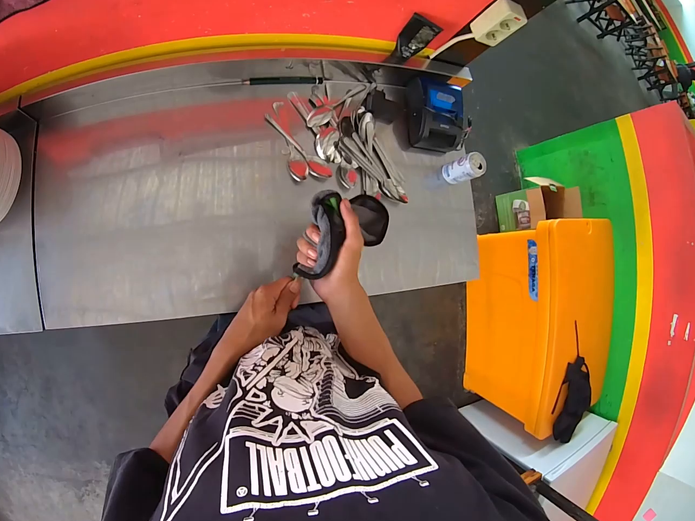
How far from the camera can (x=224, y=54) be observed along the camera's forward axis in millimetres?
512

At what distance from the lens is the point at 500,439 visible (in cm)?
127.4

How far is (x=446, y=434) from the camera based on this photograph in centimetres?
34.5

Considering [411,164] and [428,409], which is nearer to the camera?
[428,409]

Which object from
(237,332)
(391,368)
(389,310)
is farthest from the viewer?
(389,310)

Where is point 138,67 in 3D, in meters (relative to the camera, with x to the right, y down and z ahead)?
(-0.389, -0.389, 0.472)

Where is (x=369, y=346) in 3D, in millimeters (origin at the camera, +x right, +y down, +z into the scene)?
(30, 110, 420)

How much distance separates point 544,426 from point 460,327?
73.9cm

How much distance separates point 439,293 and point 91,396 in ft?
6.15

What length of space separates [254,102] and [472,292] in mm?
1456

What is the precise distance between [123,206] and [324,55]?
0.53m

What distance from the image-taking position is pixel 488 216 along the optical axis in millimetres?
1809

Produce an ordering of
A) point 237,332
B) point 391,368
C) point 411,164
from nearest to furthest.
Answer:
point 237,332 < point 391,368 < point 411,164

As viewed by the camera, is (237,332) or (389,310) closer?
(237,332)

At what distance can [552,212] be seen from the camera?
1.51 meters

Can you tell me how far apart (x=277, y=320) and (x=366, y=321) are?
11.4 centimetres

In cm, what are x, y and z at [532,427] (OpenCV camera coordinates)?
(84.1, 69.8, 115.1)

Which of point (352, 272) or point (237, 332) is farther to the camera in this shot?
point (352, 272)

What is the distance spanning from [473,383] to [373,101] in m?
1.58

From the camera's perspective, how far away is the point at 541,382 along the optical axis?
1163 millimetres

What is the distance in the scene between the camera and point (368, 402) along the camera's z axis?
12.61 inches

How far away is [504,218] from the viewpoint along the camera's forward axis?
5.785 feet

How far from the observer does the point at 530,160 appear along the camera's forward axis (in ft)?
5.93
